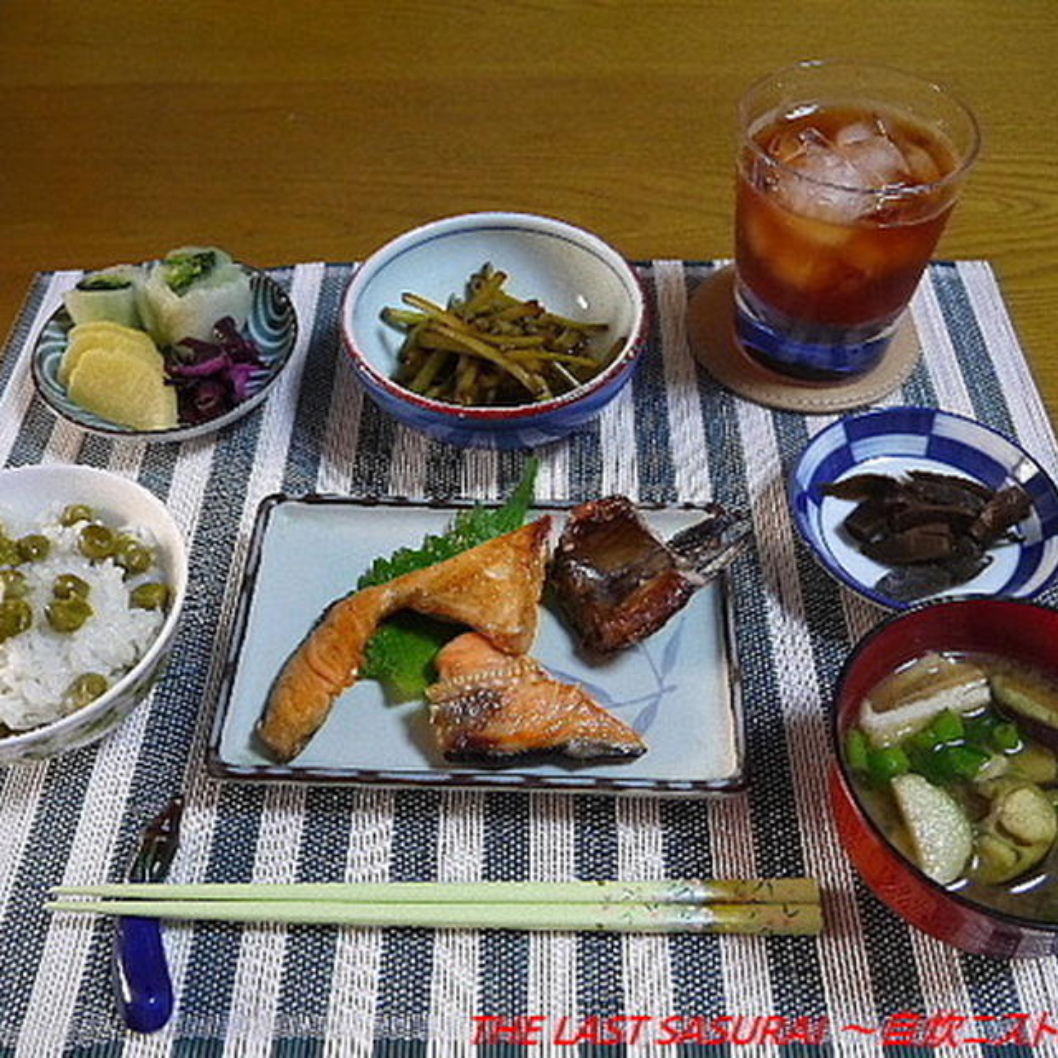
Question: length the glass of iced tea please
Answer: 11.6 centimetres.

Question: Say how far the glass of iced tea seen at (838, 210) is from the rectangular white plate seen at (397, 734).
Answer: 23.6 centimetres.

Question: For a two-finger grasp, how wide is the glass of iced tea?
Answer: 7.4 centimetres.

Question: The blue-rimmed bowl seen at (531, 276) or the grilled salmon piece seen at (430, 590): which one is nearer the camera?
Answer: The grilled salmon piece.

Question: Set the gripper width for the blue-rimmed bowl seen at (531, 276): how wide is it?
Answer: 11.3 centimetres.

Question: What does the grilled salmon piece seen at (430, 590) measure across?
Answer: 4.7 centimetres.

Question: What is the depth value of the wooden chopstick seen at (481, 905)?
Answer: 53.0 centimetres.

